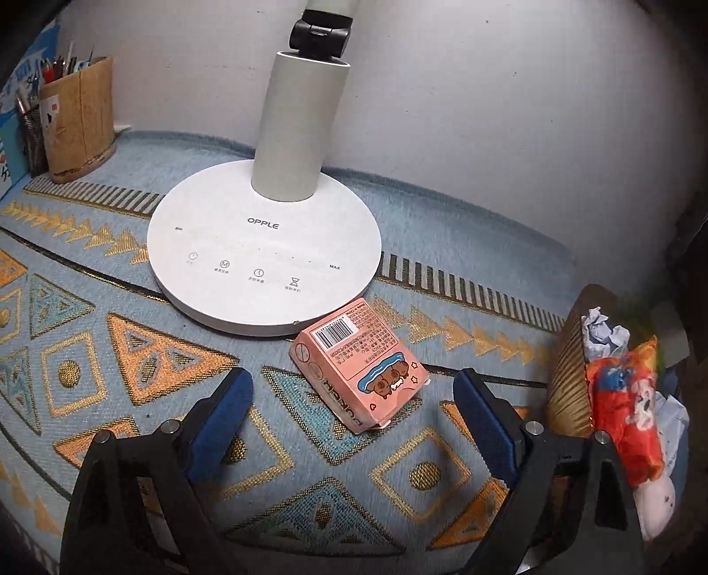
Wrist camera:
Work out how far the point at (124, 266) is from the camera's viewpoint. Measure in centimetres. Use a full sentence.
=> Relative to the camera, the point at (124, 266) sits at a depth of 12.8 centimetres.
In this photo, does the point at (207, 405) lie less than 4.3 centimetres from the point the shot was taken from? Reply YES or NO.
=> NO.
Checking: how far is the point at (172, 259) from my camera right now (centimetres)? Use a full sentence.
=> From the lens, the point at (172, 259) is about 12.6 centimetres away.
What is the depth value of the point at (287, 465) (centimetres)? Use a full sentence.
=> The distance between the lens and the point at (287, 465) is 10.3 centimetres.
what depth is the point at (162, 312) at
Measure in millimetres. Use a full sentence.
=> The point at (162, 312) appears at a camera distance of 124 millimetres.
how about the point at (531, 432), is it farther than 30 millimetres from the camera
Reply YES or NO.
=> YES.
